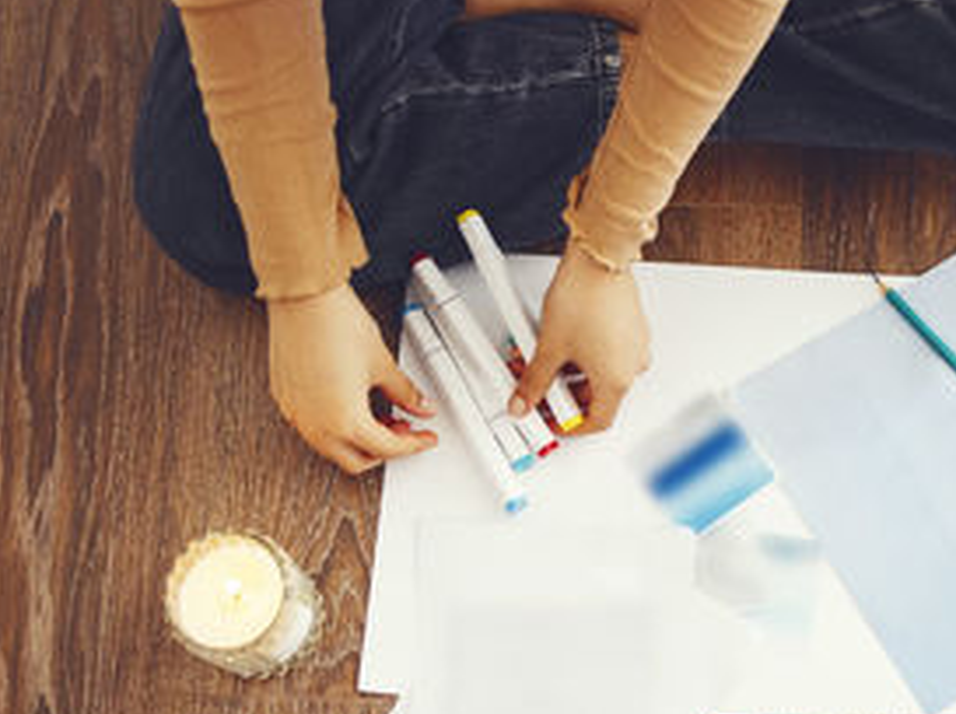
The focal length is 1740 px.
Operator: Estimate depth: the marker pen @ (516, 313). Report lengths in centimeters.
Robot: Roughly 106.6 cm.
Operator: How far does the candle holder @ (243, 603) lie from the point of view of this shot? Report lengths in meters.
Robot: Roughly 0.994 m.
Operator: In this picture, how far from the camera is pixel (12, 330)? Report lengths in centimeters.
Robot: Roughly 111.4 cm.
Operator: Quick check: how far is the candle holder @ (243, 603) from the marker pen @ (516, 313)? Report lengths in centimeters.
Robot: Roughly 24.0 cm.
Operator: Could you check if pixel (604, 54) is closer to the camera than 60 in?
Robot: Yes.
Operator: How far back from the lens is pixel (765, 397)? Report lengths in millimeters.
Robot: Roughly 1087 mm.
